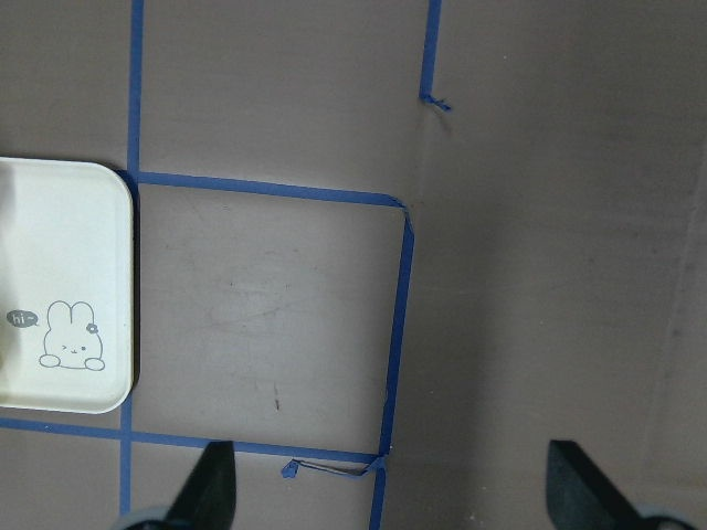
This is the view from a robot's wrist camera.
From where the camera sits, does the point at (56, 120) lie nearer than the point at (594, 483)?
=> no
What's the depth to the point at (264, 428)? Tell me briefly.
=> The distance between the lens and the point at (264, 428) is 47.2 cm.
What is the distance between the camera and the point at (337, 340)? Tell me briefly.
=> Looking through the camera, the point at (337, 340) is about 45.7 cm away.
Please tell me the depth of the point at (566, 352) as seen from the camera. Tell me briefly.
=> The depth of the point at (566, 352) is 45.6 cm.
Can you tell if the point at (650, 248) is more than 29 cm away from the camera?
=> yes
